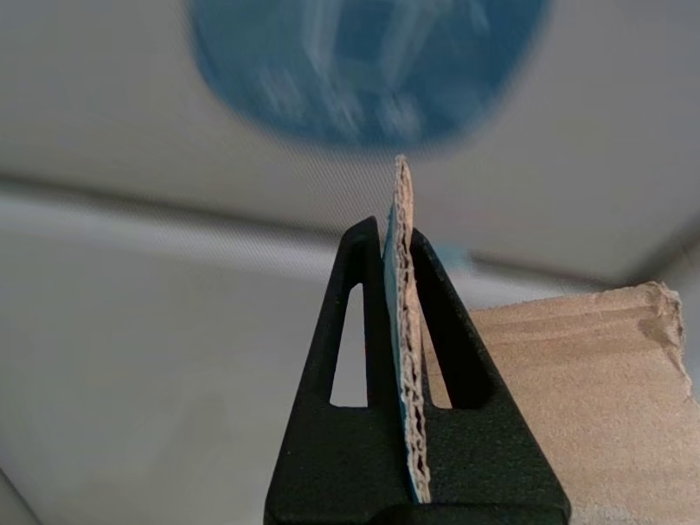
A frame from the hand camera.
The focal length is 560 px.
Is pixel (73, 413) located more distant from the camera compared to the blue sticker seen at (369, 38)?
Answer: Yes
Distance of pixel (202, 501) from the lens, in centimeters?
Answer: 46.7 cm
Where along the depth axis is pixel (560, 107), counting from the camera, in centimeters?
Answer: 18.3 cm
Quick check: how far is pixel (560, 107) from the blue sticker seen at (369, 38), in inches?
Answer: 2.7 in
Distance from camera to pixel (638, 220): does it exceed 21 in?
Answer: No
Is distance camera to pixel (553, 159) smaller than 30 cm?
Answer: Yes
